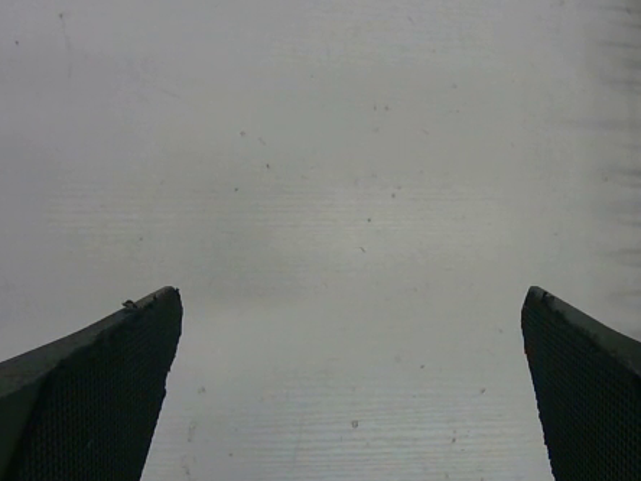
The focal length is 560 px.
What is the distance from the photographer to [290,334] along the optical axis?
336 millimetres

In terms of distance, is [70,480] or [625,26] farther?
[625,26]

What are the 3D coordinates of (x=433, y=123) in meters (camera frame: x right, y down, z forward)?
(0.075, -0.078, 0.367)

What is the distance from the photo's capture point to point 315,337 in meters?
0.338

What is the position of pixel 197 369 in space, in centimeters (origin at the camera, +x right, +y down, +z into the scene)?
(-6.9, 7.2, 32.5)

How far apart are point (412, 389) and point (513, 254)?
11.1 cm

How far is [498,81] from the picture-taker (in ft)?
1.244

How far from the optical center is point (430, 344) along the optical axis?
348 millimetres

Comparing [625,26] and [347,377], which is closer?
[347,377]

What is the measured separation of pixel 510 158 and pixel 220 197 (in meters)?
0.194

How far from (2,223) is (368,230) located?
8.04 inches

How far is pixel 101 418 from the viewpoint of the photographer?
11.4 centimetres

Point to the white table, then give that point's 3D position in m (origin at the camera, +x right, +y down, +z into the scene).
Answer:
(338, 98), at (0.012, -0.090, 0.359)

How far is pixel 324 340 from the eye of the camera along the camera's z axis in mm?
339

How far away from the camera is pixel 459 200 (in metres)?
0.364

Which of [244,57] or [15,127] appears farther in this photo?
[244,57]

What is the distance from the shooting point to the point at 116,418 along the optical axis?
12.0cm

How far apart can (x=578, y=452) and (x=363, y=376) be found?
0.789ft
